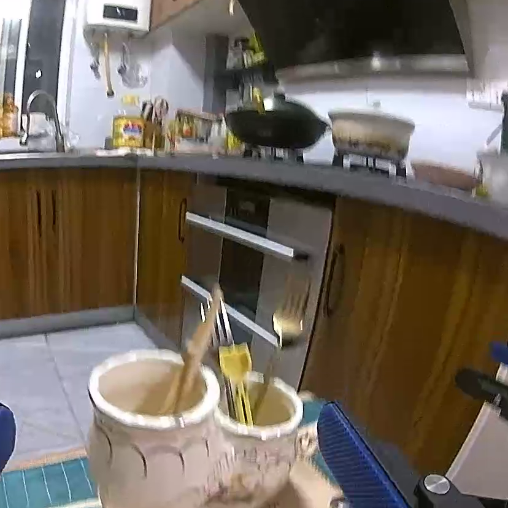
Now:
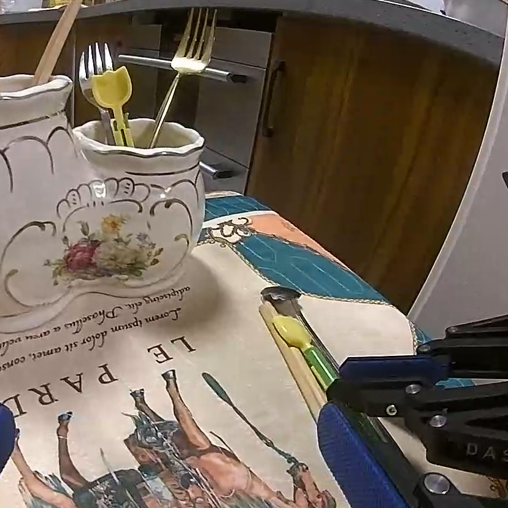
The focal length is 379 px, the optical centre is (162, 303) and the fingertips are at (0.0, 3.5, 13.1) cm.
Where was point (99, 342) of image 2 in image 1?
out of view
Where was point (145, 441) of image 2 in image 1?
out of view
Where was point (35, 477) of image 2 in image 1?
out of view
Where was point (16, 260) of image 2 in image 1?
out of view
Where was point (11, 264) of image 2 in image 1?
out of view
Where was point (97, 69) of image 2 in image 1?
[220, 340]
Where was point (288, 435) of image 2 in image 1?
out of view
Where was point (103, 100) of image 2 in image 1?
[227, 371]
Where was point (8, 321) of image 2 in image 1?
out of view
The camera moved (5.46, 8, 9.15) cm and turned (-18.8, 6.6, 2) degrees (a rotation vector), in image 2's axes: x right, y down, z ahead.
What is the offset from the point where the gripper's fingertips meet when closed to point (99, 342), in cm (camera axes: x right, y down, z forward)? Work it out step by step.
In image 1: out of view, so can't triangulate
Depth by eye ≈ 20.9 cm
Right of the camera = (x - centre x) · depth / focal length = (99 - 162) · 20.9 / 379 = -3.5 cm
Down from the camera = (y - centre y) · depth / focal length = (342 - 303) · 20.9 / 379 = 2.2 cm
From the fingertips = (right, down, depth) - fingertips = (-3.5, 2.2, 20.9) - (0.0, 3.5, 13.1) = (-3.5, -1.3, 7.8) cm
Would the fingertips close on that exact spot? no
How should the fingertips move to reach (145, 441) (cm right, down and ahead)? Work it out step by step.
In image 1: out of view, so can't triangulate
Depth by eye ≈ 16.4 cm
Right of the camera ≈ -0.8 cm
Down from the camera ≈ 6.3 cm
From the fingertips = (right, down, depth) - fingertips = (-0.8, 6.3, 16.4) - (0.0, 3.5, 13.1) = (-0.8, 2.8, 3.3) cm
Would the fingertips close on that exact spot? no
